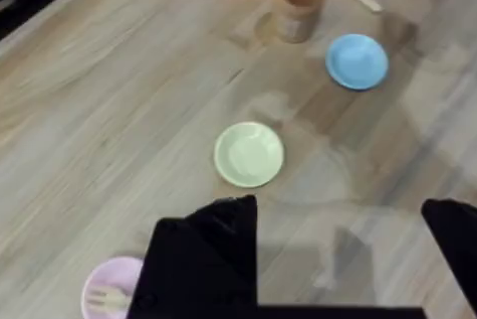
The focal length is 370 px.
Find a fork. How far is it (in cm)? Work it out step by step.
Location: (107, 301)
Edges: (106, 313), (110, 286)
Apparent size = √((110 − 106)² + (313 − 286)²) = 27 px
True size ≈ 2.6 cm
Depth = focal length × true size ÷ apparent size = 370 × 2.6 ÷ 27 = 35.6 cm
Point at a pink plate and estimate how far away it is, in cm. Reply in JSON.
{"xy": [116, 273], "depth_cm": 38.2}
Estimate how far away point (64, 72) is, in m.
0.444
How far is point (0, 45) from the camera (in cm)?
44.7
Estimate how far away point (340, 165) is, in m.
0.439
